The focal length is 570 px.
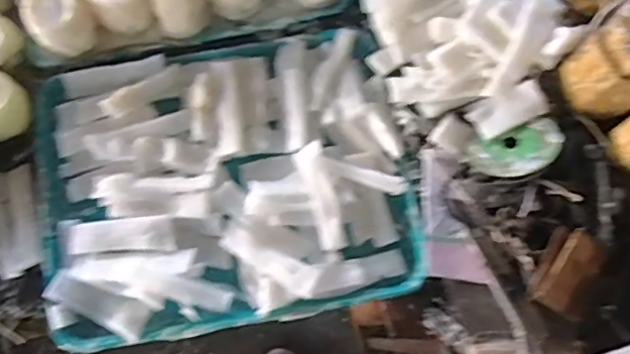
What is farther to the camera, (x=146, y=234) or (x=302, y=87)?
(x=302, y=87)

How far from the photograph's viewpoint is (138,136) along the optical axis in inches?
26.65

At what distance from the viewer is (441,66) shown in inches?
25.96

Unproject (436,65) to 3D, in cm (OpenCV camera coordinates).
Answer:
(13.8, -12.8, 66.4)

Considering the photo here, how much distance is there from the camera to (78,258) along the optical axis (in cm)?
63.2

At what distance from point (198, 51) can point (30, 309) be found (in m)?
0.37

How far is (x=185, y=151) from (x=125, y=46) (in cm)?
16.1

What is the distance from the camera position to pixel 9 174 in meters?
0.67

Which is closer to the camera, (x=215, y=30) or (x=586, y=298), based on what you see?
(x=586, y=298)

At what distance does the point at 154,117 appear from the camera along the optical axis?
690 millimetres

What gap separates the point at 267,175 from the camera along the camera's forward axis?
677 mm

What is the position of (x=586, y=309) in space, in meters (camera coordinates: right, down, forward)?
(0.281, 0.138, 0.618)

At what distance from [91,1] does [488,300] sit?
21.99 inches

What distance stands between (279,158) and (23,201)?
0.31 m

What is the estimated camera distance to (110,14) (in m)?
0.65

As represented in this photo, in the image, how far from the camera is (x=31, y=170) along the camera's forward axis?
669 mm

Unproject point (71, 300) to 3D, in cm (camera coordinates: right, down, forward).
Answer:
(-27.5, 13.8, 61.9)

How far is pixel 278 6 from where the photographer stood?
2.448 ft

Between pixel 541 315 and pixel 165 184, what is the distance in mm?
435

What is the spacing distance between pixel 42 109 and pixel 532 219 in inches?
23.12
